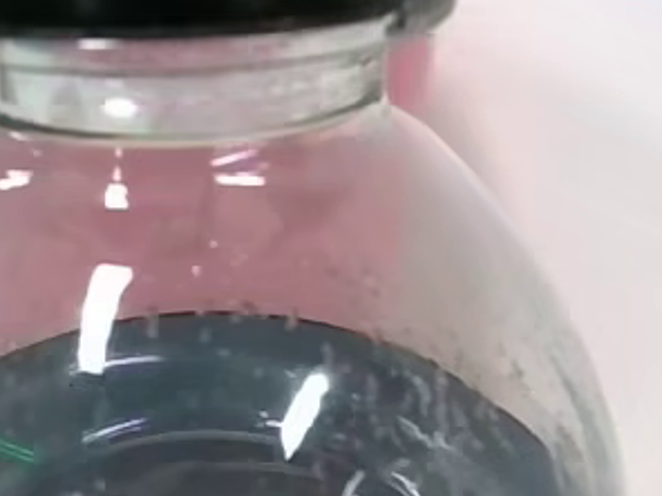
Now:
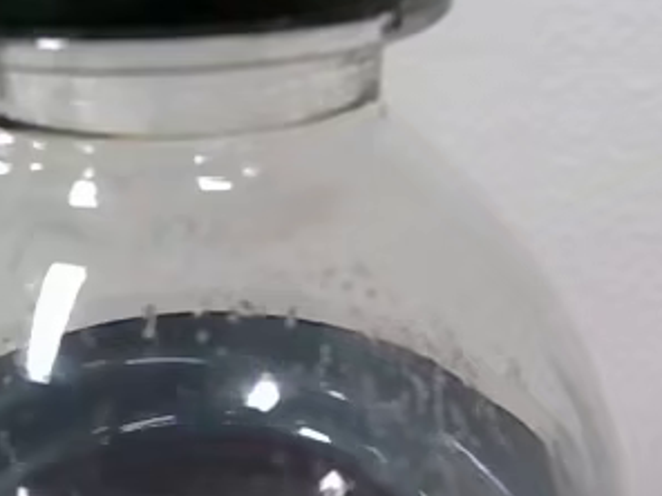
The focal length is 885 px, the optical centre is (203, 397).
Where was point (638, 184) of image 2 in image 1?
out of view
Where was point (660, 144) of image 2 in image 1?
out of view
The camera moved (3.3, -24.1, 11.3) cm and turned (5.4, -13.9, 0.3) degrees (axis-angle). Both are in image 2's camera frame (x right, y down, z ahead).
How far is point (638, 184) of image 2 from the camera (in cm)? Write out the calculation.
Match in image 1: out of view, so can't triangulate
Depth by eye ≈ 19.0 cm
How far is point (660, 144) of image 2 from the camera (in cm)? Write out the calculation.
Match in image 1: out of view, so can't triangulate
Depth by eye ≈ 18.4 cm
